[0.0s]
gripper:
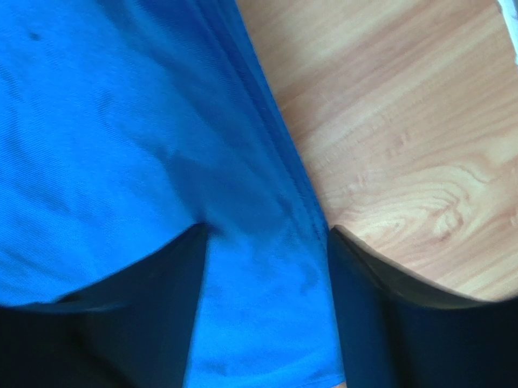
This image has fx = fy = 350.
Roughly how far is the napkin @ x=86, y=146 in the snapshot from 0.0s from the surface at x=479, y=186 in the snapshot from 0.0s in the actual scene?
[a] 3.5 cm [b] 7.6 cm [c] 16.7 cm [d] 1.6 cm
c
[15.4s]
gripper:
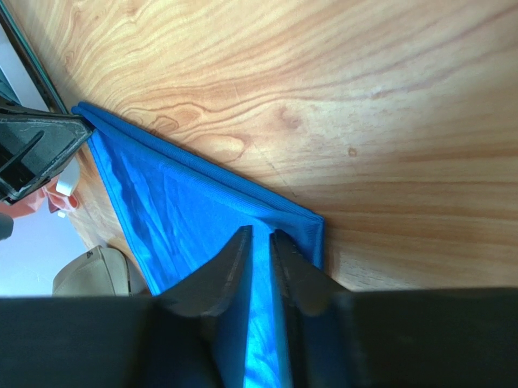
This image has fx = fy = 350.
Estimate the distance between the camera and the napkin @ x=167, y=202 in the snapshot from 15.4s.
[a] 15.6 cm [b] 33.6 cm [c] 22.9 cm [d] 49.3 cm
c
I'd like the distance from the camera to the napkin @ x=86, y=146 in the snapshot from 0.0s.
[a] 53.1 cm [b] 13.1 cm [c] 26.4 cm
b
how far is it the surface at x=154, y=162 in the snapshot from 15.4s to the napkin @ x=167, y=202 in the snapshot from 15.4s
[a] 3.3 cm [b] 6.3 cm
a
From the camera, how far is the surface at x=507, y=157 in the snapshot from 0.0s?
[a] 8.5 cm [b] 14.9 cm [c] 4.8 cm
b
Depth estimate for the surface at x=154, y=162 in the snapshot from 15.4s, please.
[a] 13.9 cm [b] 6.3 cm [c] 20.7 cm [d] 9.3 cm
c
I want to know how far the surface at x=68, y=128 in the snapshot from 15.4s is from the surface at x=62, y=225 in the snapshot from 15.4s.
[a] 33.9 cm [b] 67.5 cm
b
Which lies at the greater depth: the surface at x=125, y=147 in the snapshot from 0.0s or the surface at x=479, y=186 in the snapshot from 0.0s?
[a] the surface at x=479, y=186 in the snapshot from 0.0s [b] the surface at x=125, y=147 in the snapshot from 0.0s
a
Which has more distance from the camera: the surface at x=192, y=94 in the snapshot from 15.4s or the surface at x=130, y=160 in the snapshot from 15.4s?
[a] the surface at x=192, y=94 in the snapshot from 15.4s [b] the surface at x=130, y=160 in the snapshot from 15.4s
b
